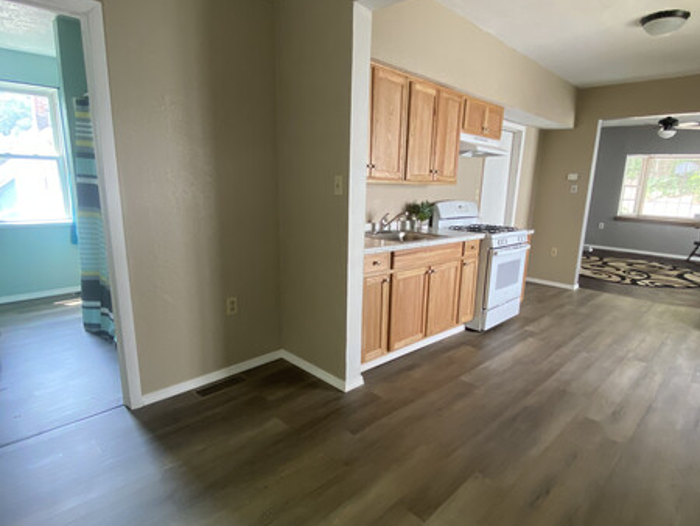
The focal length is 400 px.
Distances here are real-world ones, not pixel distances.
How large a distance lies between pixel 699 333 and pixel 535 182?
278cm

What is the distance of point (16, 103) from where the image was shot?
4547 millimetres

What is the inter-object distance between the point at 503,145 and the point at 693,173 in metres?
5.88

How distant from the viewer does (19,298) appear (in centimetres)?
457

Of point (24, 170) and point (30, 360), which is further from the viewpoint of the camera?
point (24, 170)

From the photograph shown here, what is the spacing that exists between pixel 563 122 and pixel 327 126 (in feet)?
12.5

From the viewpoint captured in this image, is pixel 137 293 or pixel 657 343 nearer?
pixel 137 293

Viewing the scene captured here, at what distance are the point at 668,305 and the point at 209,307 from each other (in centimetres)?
513

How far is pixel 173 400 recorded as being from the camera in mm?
2566

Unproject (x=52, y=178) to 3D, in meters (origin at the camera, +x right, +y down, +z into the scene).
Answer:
(-3.27, -0.93, 4.79)

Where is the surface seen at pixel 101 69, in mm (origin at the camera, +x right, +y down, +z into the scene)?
(-1219, -960, 2142)

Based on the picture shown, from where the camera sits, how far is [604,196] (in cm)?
850

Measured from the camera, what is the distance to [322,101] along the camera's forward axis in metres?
2.49

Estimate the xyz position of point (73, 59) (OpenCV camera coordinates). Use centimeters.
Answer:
(-209, -155, 331)

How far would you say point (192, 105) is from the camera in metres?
2.45

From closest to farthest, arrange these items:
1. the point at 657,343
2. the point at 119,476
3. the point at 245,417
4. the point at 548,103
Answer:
the point at 119,476, the point at 245,417, the point at 657,343, the point at 548,103

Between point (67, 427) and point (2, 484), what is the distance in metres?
0.43

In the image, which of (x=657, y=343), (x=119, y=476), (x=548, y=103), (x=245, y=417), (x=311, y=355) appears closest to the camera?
(x=119, y=476)

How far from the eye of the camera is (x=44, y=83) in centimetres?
458

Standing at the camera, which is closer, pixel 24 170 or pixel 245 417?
pixel 245 417

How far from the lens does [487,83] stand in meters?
3.64

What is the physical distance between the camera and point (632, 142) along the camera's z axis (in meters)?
7.88

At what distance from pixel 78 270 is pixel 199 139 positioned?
3343 millimetres
